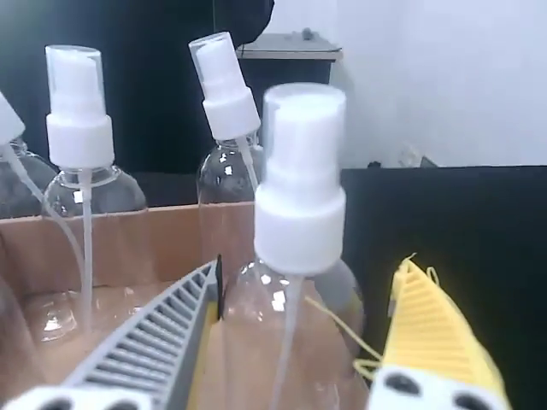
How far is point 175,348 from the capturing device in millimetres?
91

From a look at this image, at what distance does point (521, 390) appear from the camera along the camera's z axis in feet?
0.759

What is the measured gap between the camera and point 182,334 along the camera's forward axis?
9.4 centimetres

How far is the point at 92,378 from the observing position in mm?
78

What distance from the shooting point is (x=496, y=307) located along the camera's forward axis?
0.305m

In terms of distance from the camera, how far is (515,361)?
0.253 meters

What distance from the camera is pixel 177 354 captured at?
8.9cm

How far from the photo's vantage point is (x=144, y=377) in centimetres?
8.1
